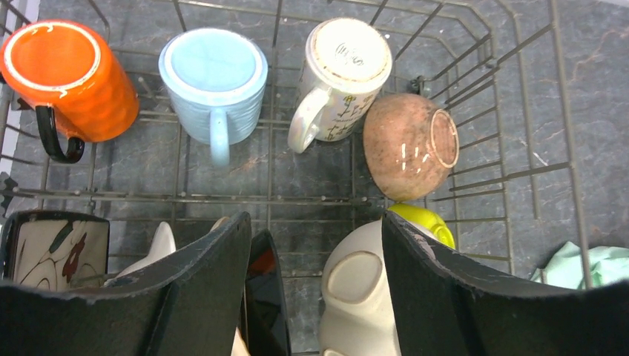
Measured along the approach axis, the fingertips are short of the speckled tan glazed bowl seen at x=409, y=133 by 0.163 m.
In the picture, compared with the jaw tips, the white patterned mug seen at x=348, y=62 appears higher.
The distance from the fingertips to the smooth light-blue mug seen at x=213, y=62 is 0.234 m.
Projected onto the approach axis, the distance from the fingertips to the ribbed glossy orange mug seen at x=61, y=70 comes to 0.167 m.
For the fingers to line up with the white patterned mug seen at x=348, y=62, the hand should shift 0.030 m right.
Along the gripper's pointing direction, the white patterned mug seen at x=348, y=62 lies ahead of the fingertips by 0.195 m.
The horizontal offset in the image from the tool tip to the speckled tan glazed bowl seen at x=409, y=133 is 0.095 m right.
